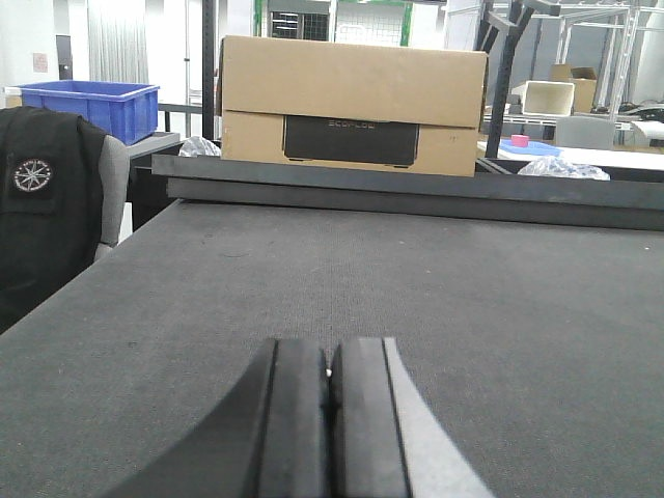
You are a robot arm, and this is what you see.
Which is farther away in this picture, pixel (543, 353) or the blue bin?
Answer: The blue bin.
